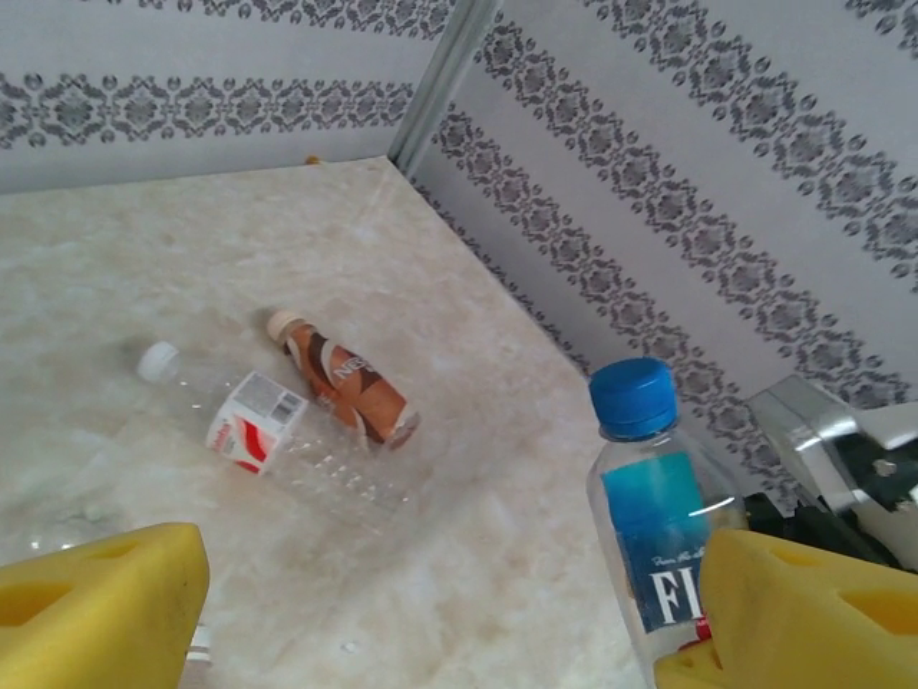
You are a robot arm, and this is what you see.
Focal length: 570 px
Prompt: sideways move needed to align with the upright blue-capped bottle at (653, 533)?
Response: 7.9 centimetres right

